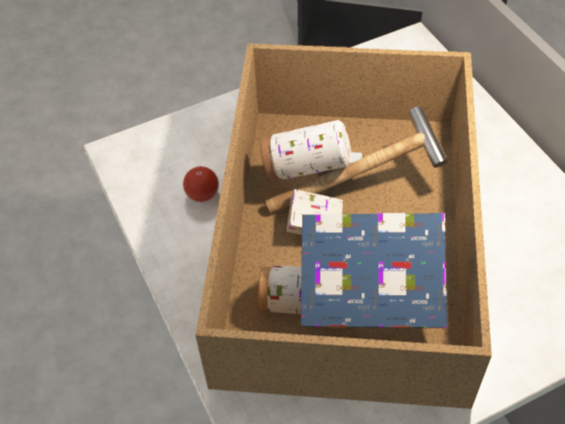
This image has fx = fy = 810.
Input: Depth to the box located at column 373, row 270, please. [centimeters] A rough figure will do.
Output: It's about 119 cm away.
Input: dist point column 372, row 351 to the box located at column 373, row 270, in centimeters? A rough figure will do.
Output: Somewhere around 14 cm.
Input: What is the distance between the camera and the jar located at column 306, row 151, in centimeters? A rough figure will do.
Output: Maybe 136 cm.
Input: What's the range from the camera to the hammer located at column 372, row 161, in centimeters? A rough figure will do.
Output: Approximately 140 cm.
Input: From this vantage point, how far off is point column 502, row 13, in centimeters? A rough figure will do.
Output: Roughly 148 cm from the viewpoint.
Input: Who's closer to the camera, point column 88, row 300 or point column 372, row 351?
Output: Point column 372, row 351 is closest.
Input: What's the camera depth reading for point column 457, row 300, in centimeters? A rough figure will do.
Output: Somewhere near 132 cm.
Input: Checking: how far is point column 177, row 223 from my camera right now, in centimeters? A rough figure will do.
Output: Estimated at 143 cm.
